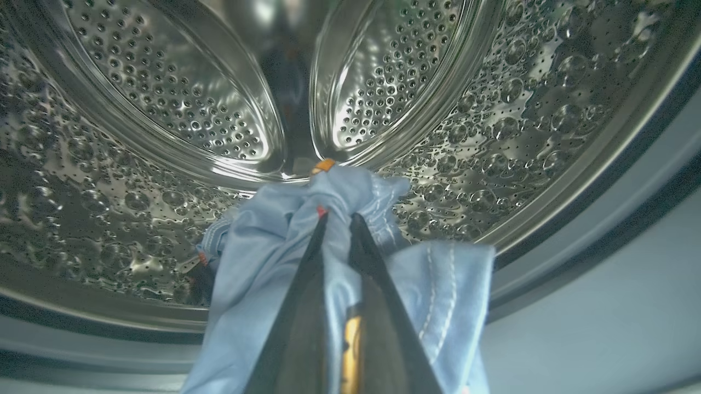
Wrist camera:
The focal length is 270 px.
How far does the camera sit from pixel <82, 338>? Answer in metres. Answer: 0.142m
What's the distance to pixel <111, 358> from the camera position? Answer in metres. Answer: 0.146m
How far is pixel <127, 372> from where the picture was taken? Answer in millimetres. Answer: 146mm
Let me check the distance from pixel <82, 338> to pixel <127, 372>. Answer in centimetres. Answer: 3.2cm
